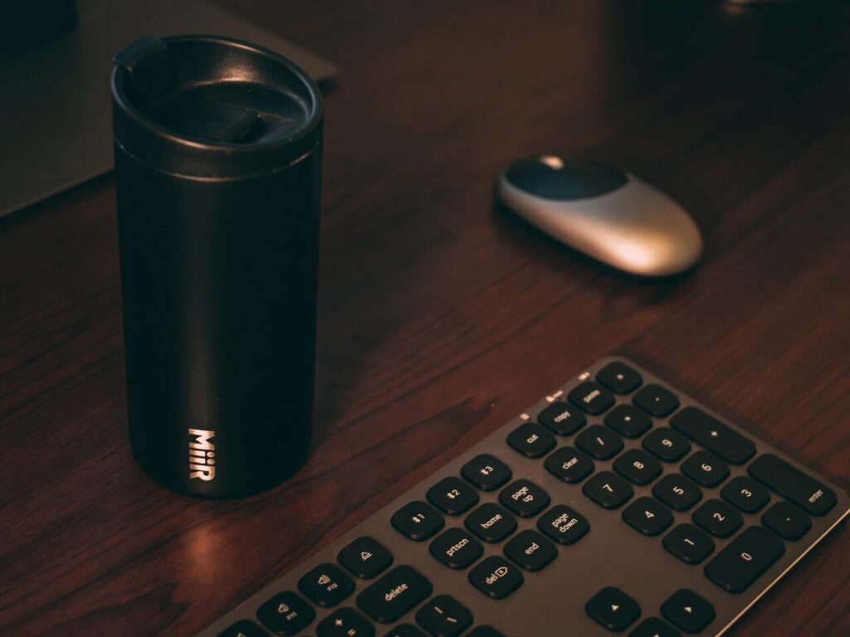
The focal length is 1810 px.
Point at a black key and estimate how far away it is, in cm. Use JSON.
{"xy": [713, 435], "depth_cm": 68.0}
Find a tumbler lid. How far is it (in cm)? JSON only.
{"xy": [212, 107], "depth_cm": 59.5}
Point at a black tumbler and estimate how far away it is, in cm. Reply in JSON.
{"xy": [217, 260], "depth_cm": 58.2}
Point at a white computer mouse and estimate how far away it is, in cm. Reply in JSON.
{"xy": [603, 214], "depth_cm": 77.9}
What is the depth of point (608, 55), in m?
0.95
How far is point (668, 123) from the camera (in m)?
0.90
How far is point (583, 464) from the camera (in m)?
0.66
